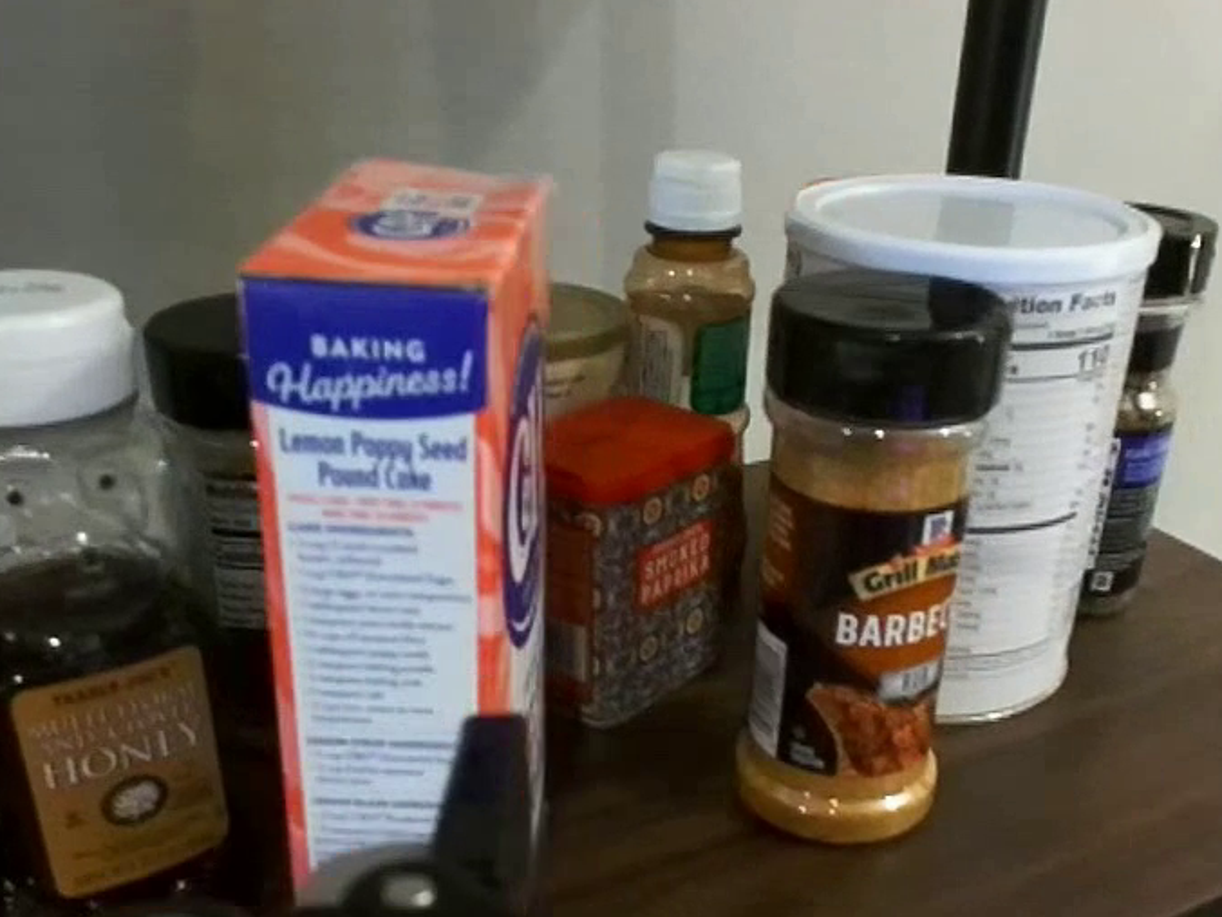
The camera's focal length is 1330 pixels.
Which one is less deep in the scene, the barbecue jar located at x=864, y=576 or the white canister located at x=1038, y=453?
the barbecue jar
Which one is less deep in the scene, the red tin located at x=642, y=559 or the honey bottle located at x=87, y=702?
the honey bottle
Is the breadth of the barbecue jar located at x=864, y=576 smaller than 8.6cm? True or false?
true
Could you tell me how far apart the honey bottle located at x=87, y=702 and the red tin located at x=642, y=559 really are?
15.8cm
